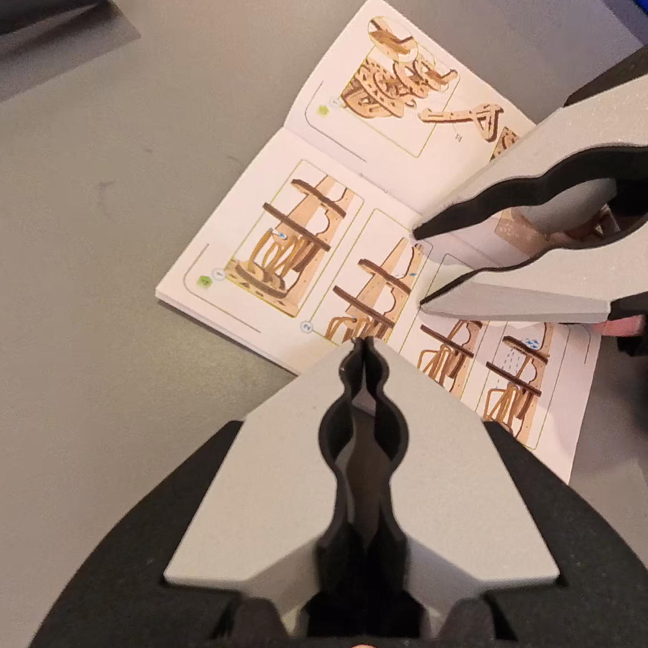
[request] Camera-to-grey bench at (x=38, y=321) range in cm?
[reply] 13.9
[request] which one is more distant the spot at pixel (x=419, y=323) or the spot at pixel (x=286, y=416)
[reply] spot at pixel (x=419, y=323)
[request] Which one is farther, camera-wise: the spot at pixel (x=568, y=612) or the open booklet at (x=250, y=237)?
[reply] open booklet at (x=250, y=237)
[request] What's the range from the camera to the spot at pixel (x=508, y=286) in cm?
[reply] 13.6
[request] Which of these is closer to the viewer: the spot at pixel (x=283, y=46) or the spot at pixel (x=174, y=216)?
[reply] spot at pixel (x=174, y=216)
